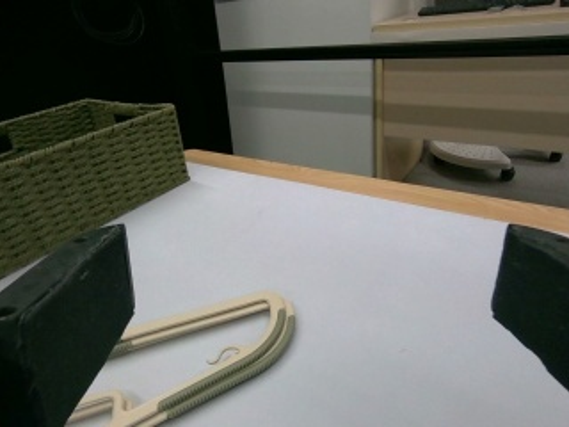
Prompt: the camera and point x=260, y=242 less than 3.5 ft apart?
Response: Yes.

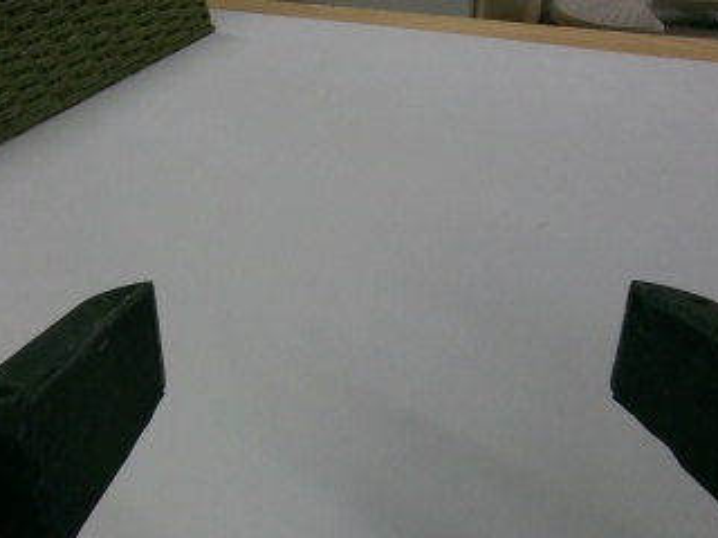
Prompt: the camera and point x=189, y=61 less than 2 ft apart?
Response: Yes.

